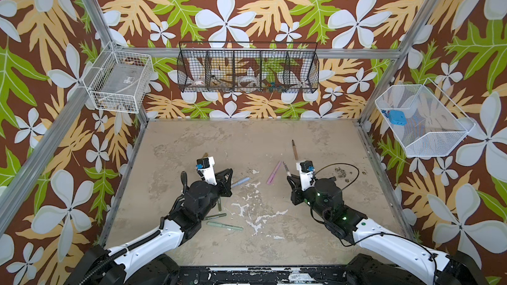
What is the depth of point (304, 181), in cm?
71.5
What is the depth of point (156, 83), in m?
1.085
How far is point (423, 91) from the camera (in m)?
0.837
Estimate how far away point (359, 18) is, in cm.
85.9
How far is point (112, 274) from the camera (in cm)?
41.6
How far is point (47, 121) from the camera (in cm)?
63.3
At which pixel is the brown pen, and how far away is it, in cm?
(295, 151), 109.6 cm
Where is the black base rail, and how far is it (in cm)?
(332, 279), 75.9 cm
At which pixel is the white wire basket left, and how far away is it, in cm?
(120, 81), 87.7 cm
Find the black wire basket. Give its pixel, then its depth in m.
(234, 66), 0.984 m
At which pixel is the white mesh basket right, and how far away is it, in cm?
(427, 125), 82.2 cm
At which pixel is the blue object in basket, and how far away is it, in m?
(396, 117), 0.875 m
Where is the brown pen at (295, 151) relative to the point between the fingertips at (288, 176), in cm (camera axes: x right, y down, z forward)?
8.7, -8.1, 27.4
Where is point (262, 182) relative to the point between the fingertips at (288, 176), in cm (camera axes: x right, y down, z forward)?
-7.8, 5.0, 16.5
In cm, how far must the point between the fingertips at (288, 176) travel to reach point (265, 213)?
19.4
